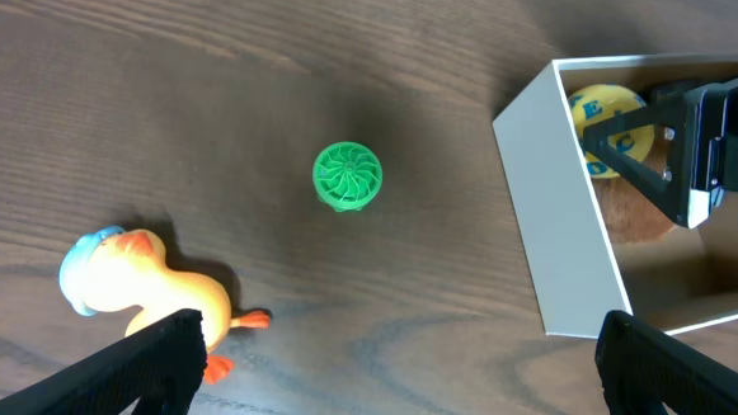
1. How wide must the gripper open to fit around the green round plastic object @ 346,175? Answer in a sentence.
The true width of the green round plastic object @ 346,175 is 51 millimeters.
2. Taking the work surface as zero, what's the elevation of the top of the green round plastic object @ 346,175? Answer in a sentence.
The top of the green round plastic object @ 346,175 is 32 millimeters above the work surface.
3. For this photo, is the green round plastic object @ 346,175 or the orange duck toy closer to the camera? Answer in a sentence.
Out of the green round plastic object @ 346,175 and the orange duck toy, closest to the camera is the orange duck toy.
